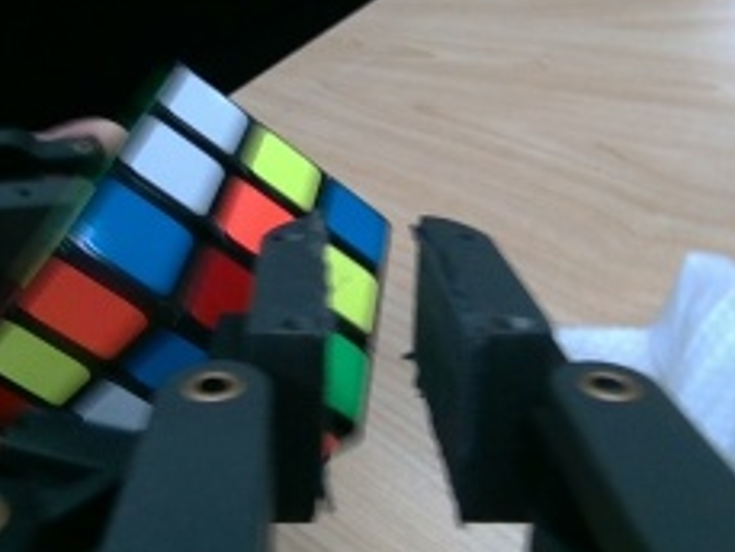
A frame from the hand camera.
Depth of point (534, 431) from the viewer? 7.7 centimeters.
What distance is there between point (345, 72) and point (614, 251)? 25.8 centimeters.
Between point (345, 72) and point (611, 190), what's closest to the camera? Point (611, 190).
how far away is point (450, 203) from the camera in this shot 32.5 centimeters.
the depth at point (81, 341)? 12.2 centimeters.
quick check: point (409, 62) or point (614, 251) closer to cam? Point (614, 251).
